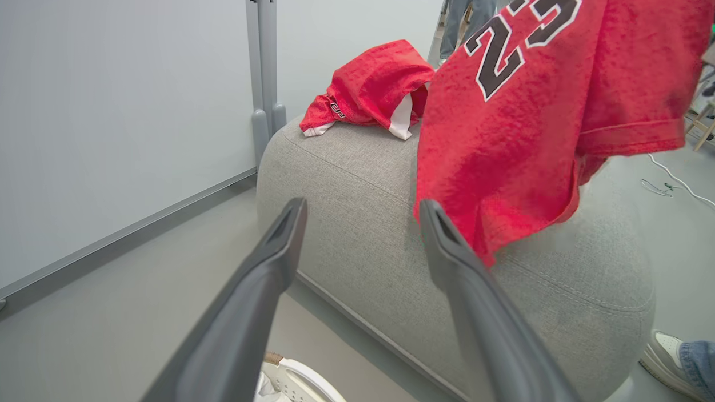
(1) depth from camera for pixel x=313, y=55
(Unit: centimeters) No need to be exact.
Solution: 74 centimeters
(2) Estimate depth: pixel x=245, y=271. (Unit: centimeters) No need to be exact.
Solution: 7 centimeters
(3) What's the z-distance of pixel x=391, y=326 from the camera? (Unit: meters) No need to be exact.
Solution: 0.39 meters
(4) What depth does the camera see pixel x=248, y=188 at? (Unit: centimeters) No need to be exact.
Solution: 80 centimeters
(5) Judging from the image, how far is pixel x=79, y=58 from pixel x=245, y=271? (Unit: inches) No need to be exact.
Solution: 21 inches
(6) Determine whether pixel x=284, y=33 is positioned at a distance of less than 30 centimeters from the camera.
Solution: no
